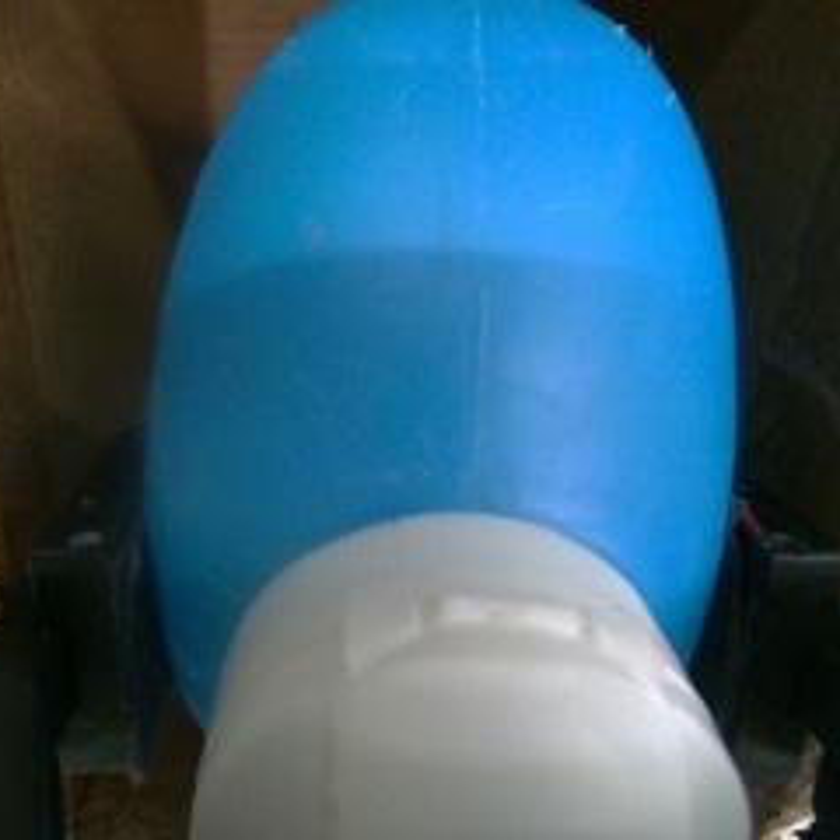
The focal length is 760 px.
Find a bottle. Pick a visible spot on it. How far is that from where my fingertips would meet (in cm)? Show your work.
Where the fingertips would meet: at (391, 472), depth ≈ 11.4 cm
Bottle: at (442, 446), depth ≈ 6.6 cm
Ahead = object depth - fingertip depth = 6.6 - 11.4 = -4.8 cm
Right of the fingertips ≈ 0.0 cm
Down from the fingertips ≈ -0.5 cm
Distance = √(ahead² + right² + down²) = √((-4.8)² + 0.0² + (-0.5)²) = 4.8 cm
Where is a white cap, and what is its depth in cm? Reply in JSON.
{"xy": [456, 698], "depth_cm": 5.2}
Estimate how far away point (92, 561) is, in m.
0.071
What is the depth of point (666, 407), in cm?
7.0
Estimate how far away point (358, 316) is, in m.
0.066
